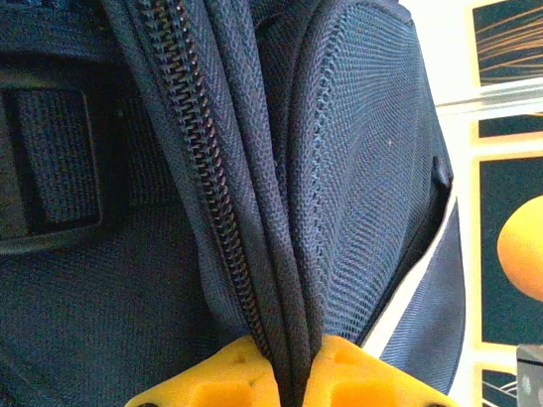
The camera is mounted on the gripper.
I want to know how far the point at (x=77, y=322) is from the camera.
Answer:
approx. 3.5 inches
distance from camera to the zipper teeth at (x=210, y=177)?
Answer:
approx. 2.9 inches
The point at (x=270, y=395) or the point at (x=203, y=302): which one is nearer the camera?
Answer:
the point at (x=270, y=395)
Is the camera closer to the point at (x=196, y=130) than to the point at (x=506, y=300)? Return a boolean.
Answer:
true
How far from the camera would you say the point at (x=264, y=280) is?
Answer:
approx. 3.1 inches
